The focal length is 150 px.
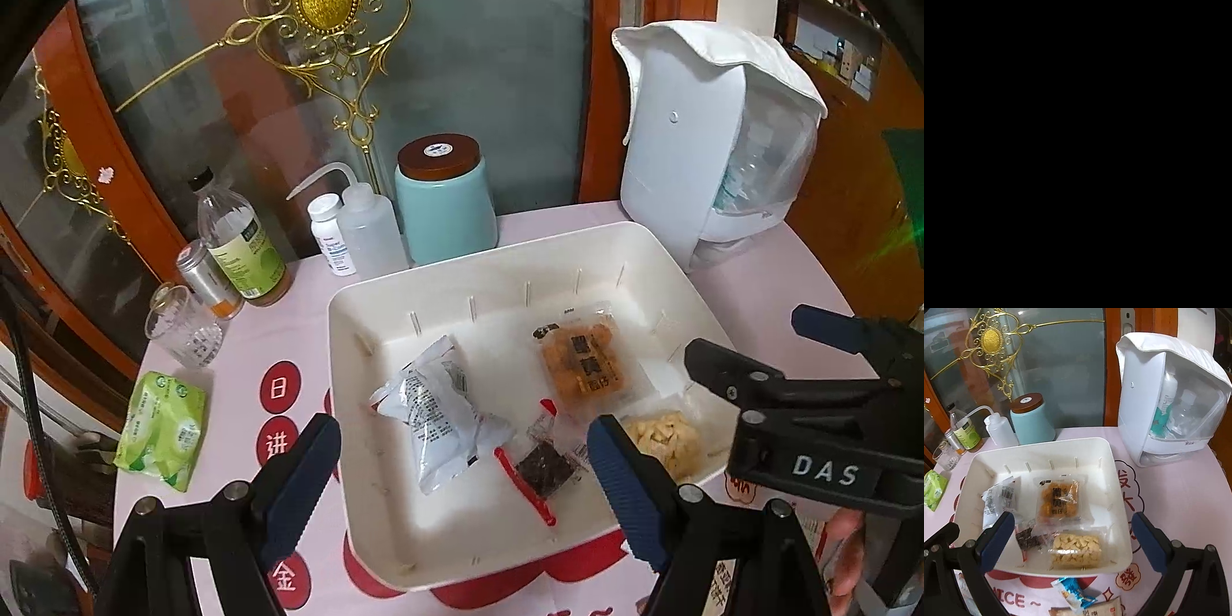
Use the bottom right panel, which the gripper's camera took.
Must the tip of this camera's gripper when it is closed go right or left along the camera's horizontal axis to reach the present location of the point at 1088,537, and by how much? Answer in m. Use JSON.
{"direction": "right", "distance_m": 0.022}

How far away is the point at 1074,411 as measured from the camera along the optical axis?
450 millimetres

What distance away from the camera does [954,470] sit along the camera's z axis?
0.374m

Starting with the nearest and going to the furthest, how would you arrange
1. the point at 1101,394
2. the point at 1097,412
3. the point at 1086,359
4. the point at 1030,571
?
the point at 1030,571, the point at 1086,359, the point at 1101,394, the point at 1097,412

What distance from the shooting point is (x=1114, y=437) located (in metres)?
0.410

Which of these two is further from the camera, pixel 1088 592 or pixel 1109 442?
pixel 1109 442

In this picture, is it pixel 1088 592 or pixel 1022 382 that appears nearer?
pixel 1088 592

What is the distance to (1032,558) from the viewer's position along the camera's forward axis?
21.7 cm

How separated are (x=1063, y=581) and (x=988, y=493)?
23.1 cm

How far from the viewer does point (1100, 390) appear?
390mm

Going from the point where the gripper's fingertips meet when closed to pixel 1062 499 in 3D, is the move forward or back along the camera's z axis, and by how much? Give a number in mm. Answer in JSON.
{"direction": "forward", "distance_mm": 134}

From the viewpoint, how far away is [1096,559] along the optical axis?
0.199 meters

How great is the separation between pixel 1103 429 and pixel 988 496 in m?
0.363

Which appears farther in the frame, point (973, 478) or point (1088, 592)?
point (973, 478)

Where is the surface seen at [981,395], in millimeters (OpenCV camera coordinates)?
(-312, -224, 362)

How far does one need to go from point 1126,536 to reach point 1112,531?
0.077 m

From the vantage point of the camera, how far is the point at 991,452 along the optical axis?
11.43 inches

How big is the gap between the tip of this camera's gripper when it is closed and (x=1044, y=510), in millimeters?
139

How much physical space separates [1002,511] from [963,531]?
4.03 inches

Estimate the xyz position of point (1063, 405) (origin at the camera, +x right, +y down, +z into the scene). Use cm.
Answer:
(-4.5, -17.8, 43.2)

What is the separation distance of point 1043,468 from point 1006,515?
0.251 metres

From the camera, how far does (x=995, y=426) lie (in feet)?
1.060

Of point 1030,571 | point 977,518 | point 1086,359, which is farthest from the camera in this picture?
point 1086,359

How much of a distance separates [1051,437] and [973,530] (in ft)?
1.021

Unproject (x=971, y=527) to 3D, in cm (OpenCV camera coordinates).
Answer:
(-22.5, 13.6, 22.1)

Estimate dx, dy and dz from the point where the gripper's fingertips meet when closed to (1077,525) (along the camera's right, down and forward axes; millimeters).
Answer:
(3, 73, 124)

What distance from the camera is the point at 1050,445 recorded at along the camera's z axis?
0.291 meters
